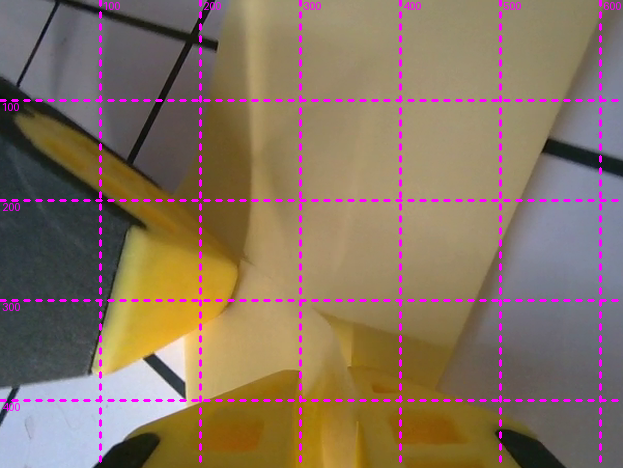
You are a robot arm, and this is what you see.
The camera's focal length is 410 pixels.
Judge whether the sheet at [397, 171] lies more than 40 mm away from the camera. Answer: yes
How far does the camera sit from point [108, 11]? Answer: 177 mm
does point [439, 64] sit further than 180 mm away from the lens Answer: no
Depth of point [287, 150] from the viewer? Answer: 120 mm
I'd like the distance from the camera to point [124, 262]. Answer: 82 mm
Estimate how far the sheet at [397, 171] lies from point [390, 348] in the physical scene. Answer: 44 mm
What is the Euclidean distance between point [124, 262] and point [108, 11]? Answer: 148 mm
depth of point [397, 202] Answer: 102 mm
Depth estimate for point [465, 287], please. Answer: 92 mm
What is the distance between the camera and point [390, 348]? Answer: 96 mm
